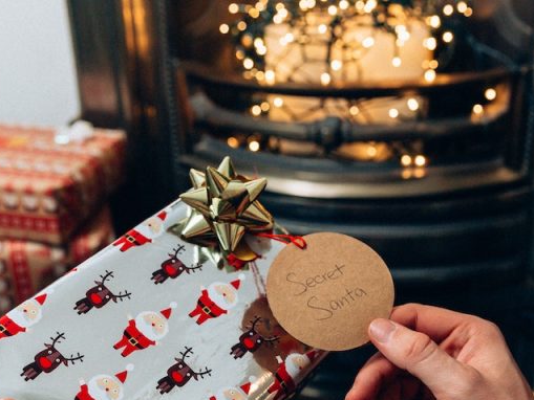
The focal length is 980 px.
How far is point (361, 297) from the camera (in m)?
0.667
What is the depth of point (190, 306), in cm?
68.8
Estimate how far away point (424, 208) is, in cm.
115.4
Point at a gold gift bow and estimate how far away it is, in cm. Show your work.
Position in the image: (228, 214)
Edges: (190, 178), (302, 248)
Apparent span = √((302 - 190)² + (248 - 178)²) = 132 px
True span ≈ 9.3 cm
Distance = focal length · true span / apparent span = 980 · 9.3 / 132 = 69.0 cm
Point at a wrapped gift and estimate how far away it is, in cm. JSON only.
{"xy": [136, 367], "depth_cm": 66.6}
